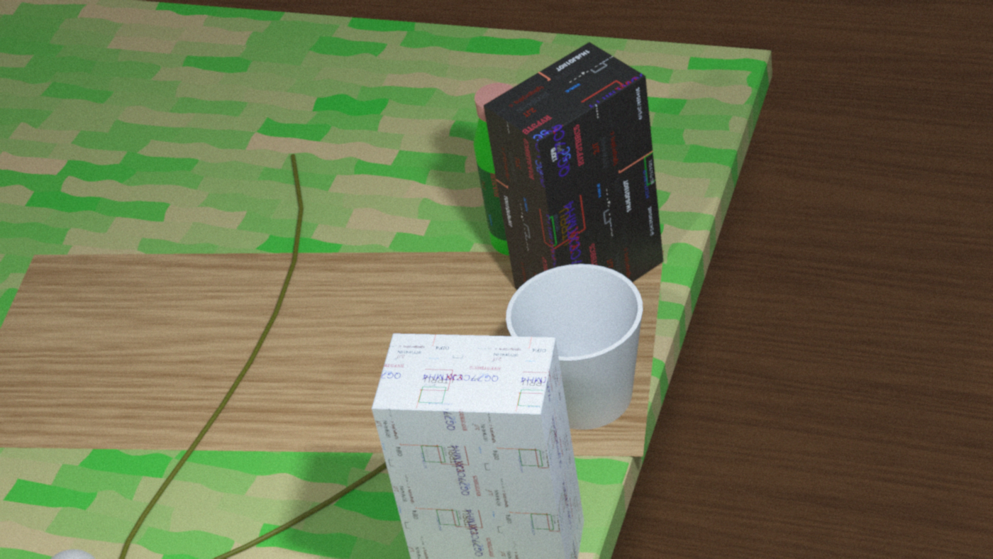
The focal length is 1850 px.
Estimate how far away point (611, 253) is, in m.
1.324
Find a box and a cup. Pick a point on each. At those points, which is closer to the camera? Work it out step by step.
Box: at (479, 447), depth ≈ 107.2 cm
Cup: at (584, 328), depth ≈ 128.4 cm
Depths: 107.2 < 128.4
Closer to the camera: box
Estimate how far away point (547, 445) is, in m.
1.065
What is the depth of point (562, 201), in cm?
126.1
